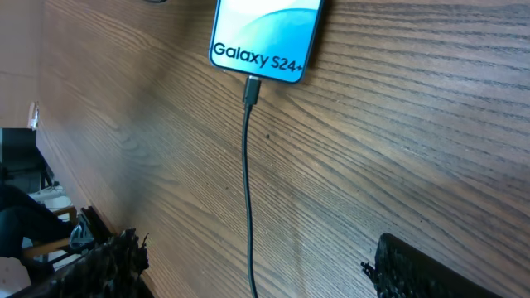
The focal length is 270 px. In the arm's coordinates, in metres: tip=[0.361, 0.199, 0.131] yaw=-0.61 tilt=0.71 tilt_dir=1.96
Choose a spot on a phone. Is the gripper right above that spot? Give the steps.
Phone: pixel (263, 31)
Where the gripper would land: (369, 183)
Offset right in the picture ≈ -0.079 m
Offset up in the picture ≈ 0.122 m
Picture right, in the arm's axes = (cos(yaw), sin(yaw)) = (cos(-0.61), sin(-0.61)) = (0.820, -0.573)
Picture up, in the arm's axes = (-sin(yaw), cos(yaw)) = (0.573, 0.820)
Move = offset right × picture right + offset up × picture up = -0.079 × (0.820, -0.573) + 0.122 × (0.573, 0.820) = (0.005, 0.145) m
Target = tip + move = (0.361, 0.199) + (0.005, 0.145) = (0.366, 0.344) m
Length of the move = √(0.005² + 0.145²) = 0.145 m
Lined up (within 0.02 m)? 0.145 ≥ 0.02, so no
